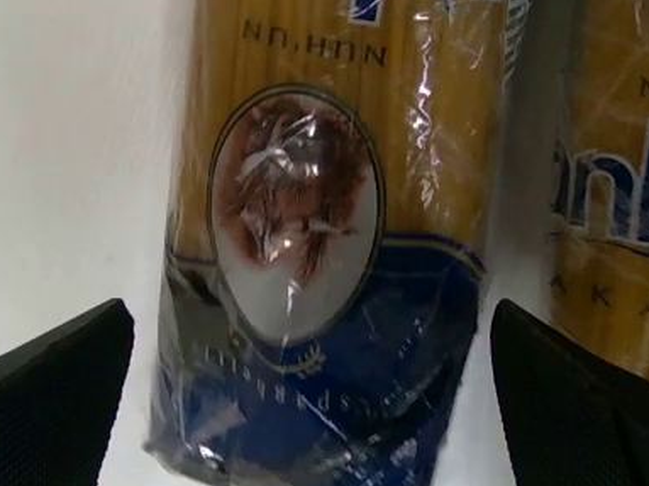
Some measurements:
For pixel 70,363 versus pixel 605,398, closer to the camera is pixel 605,398.
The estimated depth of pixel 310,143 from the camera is 13 centimetres.
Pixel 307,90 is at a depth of 13 centimetres.
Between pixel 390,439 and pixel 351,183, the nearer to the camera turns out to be pixel 351,183.
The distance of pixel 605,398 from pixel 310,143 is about 7 centimetres.
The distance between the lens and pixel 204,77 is 14 centimetres.
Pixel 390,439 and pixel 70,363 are 8 centimetres apart.
